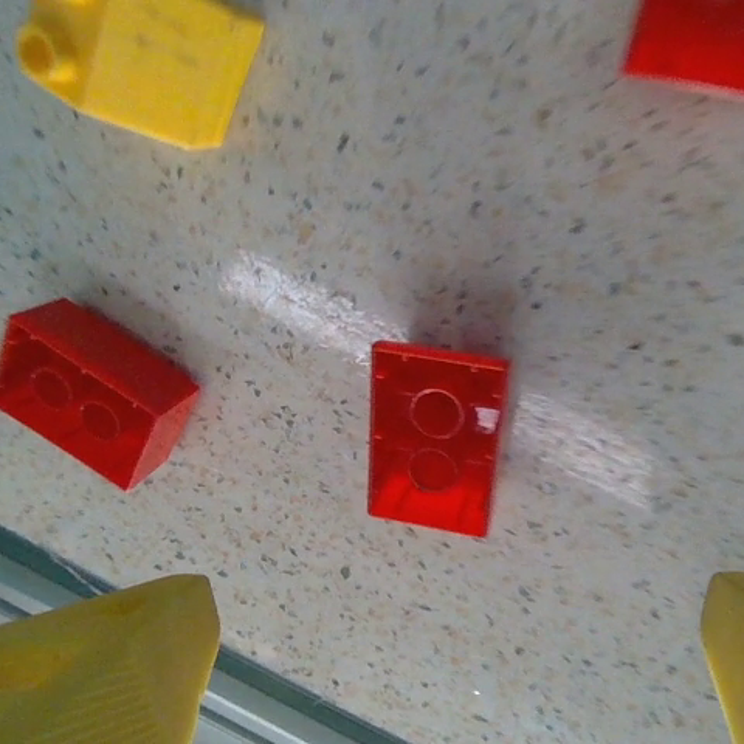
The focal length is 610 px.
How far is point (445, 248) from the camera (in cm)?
14.9
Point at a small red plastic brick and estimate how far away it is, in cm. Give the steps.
Position in the image: (79, 380)
Endpoints: (52, 443), (126, 330)
Apparent size = sqrt((126 - 52)^2 + (443 - 330)^2) = 135 px
Real size: about 3.8 cm
Distance = focal length * real size / apparent size = 610 * 3.8 / 135 = 17.2 cm
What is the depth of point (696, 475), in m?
0.158
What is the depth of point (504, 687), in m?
0.204
